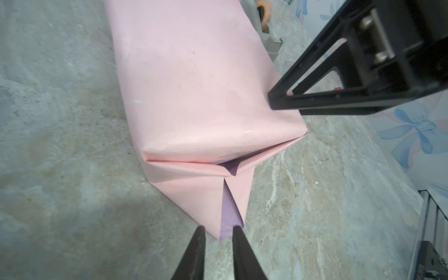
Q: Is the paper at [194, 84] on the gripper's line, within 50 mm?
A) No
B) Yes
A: A
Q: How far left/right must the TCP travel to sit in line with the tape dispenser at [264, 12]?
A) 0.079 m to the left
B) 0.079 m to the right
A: B
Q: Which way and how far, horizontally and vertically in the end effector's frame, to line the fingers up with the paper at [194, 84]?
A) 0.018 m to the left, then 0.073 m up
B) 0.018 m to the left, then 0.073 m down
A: A
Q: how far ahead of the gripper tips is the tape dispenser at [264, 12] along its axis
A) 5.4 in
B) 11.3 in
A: B
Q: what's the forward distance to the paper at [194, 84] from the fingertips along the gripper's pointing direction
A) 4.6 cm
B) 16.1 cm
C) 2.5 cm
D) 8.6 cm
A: A
